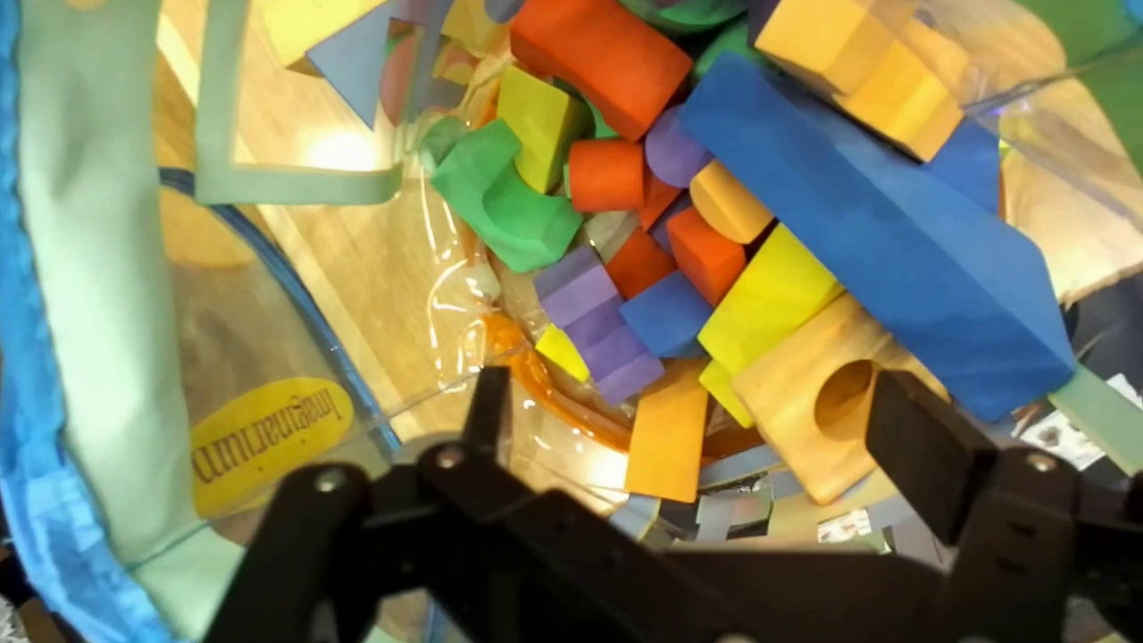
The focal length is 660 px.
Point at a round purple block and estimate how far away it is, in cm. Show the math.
Pixel: (676, 147)
Endpoints: (657, 121), (691, 180)
Apparent size = sqrt((691 - 657)**2 + (180 - 121)**2) = 68 px
Real size ~ 3.1 cm
Distance = focal length * real size / apparent size = 660 * 3.1 / 68 = 30.1 cm
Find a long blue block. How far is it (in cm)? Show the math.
Pixel: (885, 233)
Endpoints: (724, 53), (1060, 386)
Apparent size = sqrt((1060 - 724)**2 + (386 - 53)**2) = 473 px
Real size ~ 16.6 cm
Distance = focal length * real size / apparent size = 660 * 16.6 / 473 = 23.2 cm
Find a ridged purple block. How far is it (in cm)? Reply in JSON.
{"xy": [601, 326], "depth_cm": 34.8}
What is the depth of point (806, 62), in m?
0.220
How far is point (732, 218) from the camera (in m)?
0.281
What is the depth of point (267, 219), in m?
0.444
